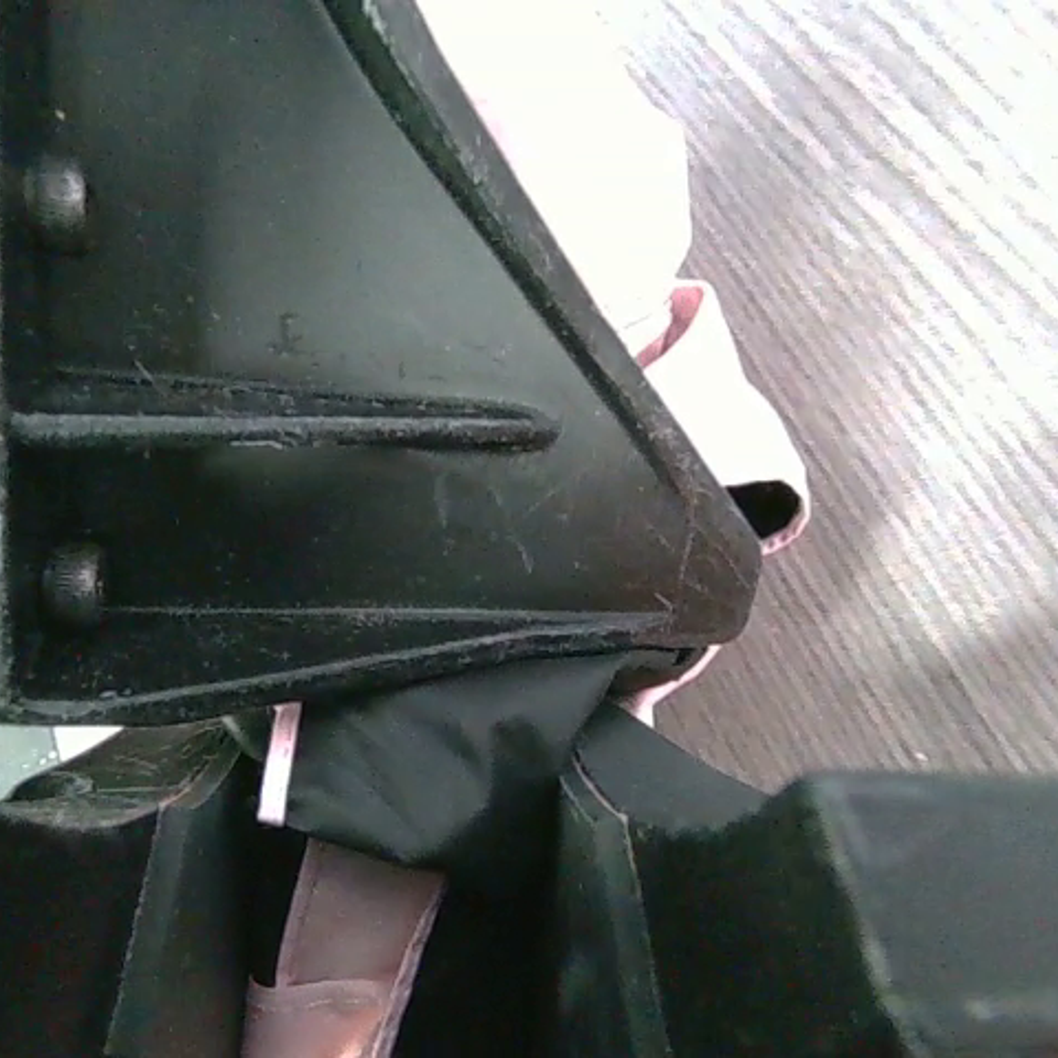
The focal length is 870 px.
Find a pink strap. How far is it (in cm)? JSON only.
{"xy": [360, 920], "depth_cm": 10.0}
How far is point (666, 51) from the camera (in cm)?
16.3
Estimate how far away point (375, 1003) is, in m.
0.101
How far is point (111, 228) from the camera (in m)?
0.063
